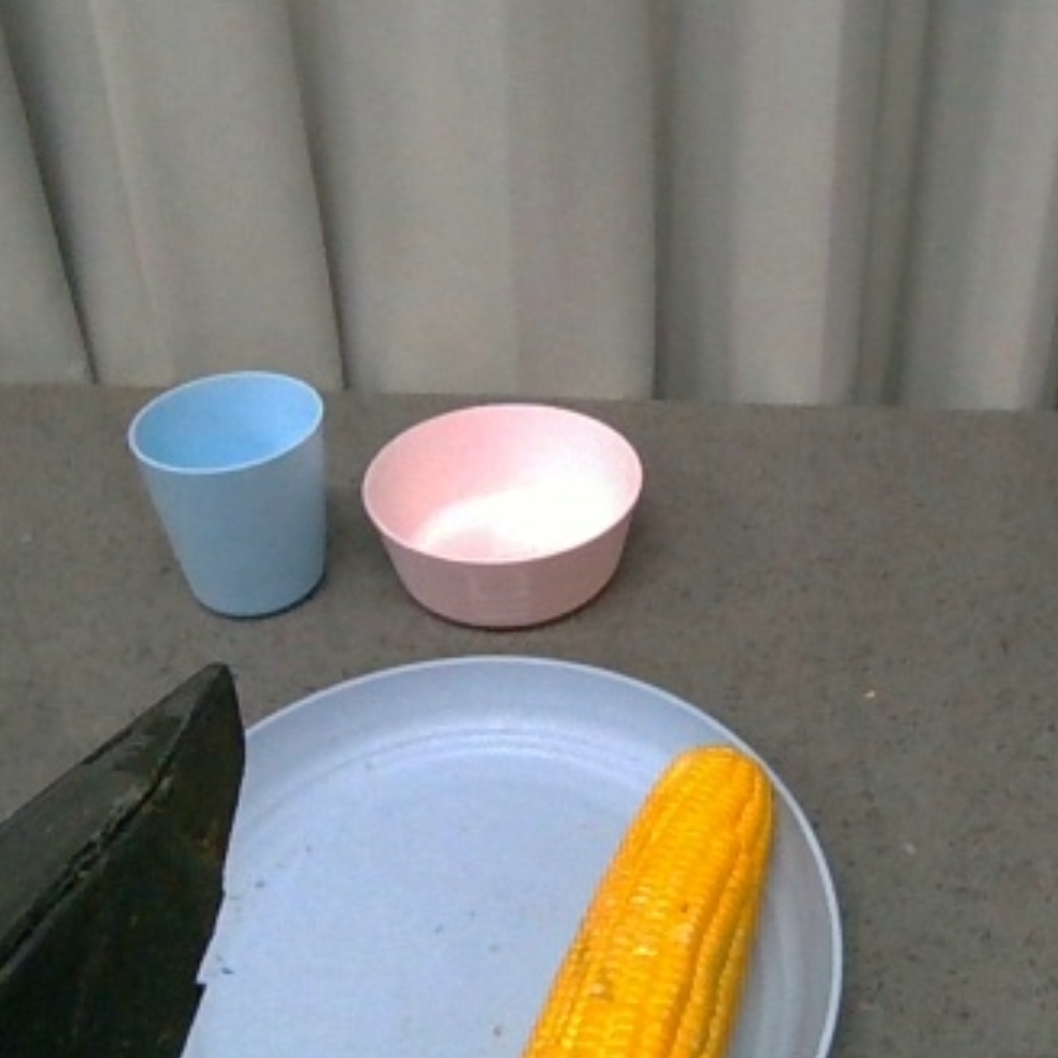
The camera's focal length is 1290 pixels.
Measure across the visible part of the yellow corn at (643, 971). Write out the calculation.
Real size ≈ 4.8 cm
Endpoints: (573, 942), (737, 1011)
Size in the image = √((737 - 573)² + (1011 - 942)²) = 178 px
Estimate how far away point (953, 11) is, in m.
0.631
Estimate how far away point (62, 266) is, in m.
0.706
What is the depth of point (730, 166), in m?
0.656
